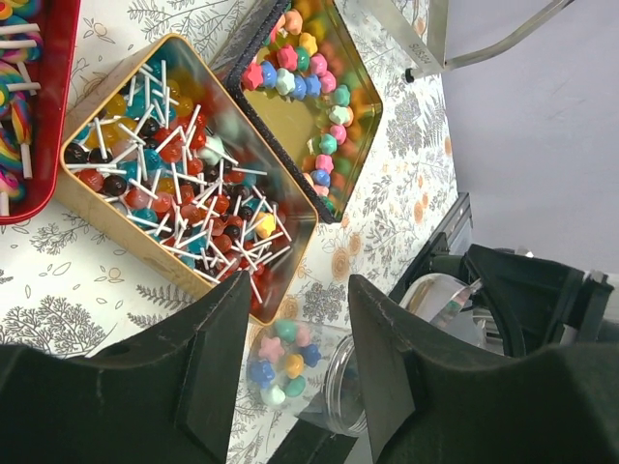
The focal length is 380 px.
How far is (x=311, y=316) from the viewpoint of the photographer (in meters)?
0.422

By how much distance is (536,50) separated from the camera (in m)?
0.686

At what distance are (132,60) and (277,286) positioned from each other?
19.5cm

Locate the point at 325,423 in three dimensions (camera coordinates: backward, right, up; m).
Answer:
(-0.301, 0.019, -0.150)

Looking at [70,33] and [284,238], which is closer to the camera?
[70,33]

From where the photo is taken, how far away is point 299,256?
329 millimetres

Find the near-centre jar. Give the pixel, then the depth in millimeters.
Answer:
[290, 367], 320 millimeters

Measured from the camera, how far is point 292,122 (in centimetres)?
38.6

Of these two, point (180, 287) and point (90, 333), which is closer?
point (90, 333)

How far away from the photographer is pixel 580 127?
703 millimetres

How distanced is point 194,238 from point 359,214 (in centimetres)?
27.7

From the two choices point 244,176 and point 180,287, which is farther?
point 244,176

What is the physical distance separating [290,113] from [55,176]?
0.255 meters

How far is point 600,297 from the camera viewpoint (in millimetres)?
265

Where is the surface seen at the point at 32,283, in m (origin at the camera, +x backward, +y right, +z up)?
(-0.214, -0.154, -0.027)

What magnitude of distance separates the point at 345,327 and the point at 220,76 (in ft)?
1.077

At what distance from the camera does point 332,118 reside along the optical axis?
16.96 inches

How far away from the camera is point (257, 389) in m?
0.342
